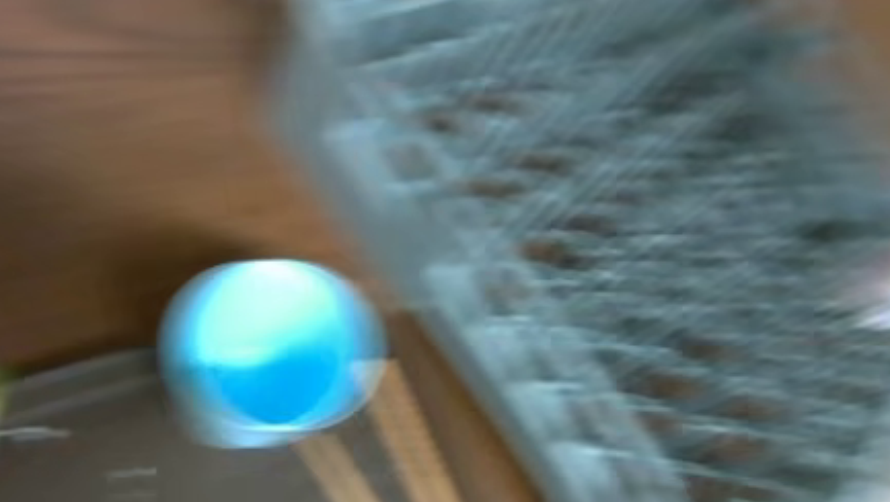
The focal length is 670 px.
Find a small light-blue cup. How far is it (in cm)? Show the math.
Pixel: (272, 334)
Edge pixels: (238, 263), (305, 435)
Size in pixels = sqrt((305 - 238)^2 + (435 - 263)^2) = 185 px
Real size ≈ 7.8 cm
Depth = focal length * real size / size in pixels = 670 * 7.8 / 185 = 28.2 cm
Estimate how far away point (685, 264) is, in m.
0.524
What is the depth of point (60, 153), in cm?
35.3
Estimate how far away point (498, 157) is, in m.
0.476
